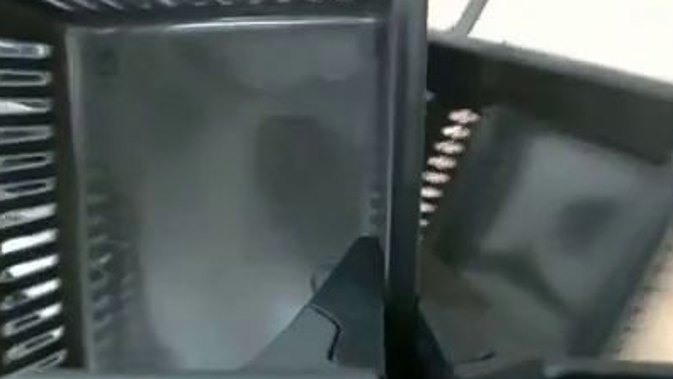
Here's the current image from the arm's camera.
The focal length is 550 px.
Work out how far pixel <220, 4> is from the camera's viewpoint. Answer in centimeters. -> Around 14.7 cm.
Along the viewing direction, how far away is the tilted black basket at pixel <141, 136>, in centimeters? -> Around 17.0 cm.
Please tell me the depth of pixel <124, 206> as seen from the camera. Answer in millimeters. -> Around 175 mm.
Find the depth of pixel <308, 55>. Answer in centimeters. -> Around 15.5 cm.
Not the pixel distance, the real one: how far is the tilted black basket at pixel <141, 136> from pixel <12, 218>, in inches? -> Around 1.7 in.
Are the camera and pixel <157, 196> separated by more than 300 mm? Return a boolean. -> False
